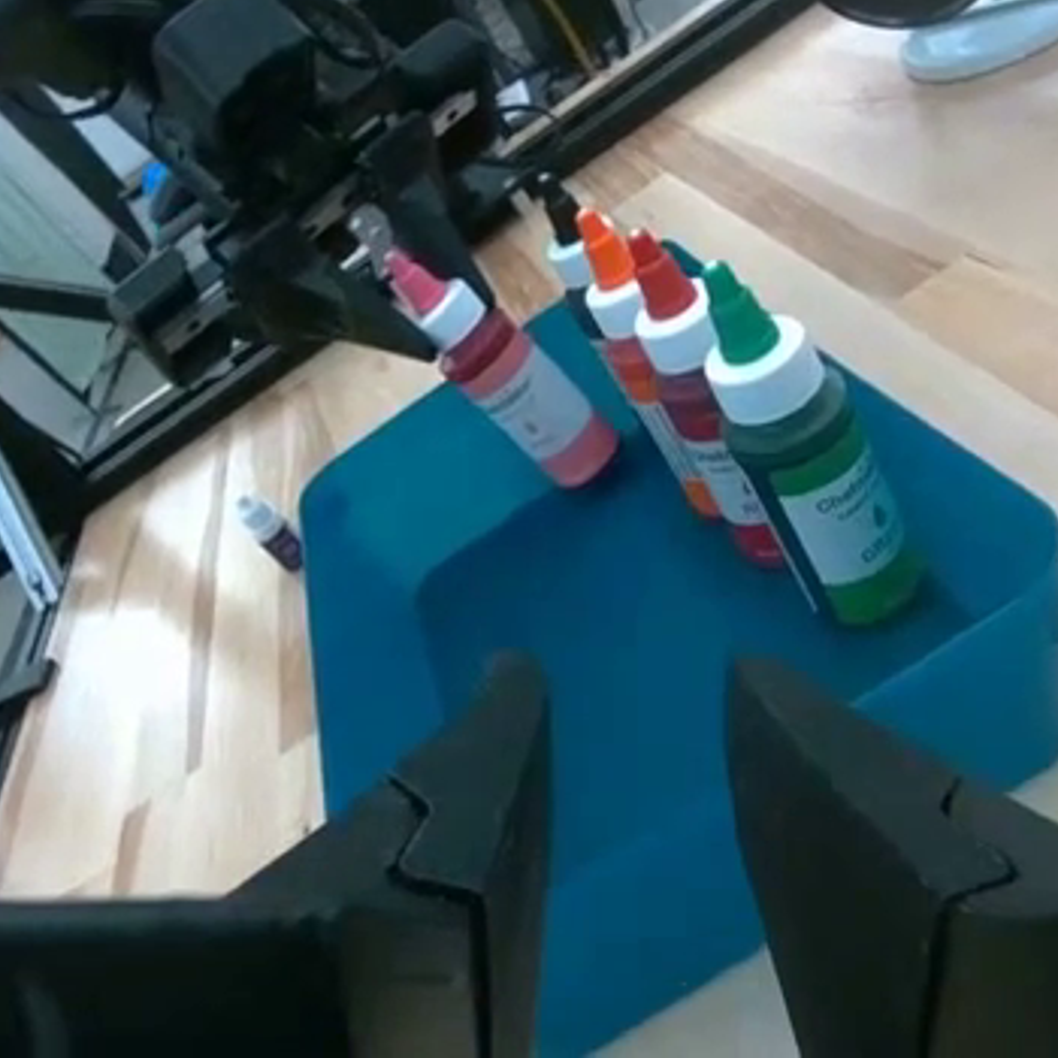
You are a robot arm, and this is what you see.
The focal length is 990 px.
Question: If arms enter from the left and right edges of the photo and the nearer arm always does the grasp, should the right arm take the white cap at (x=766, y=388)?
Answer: yes

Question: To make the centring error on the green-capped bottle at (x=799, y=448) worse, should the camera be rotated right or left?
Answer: left

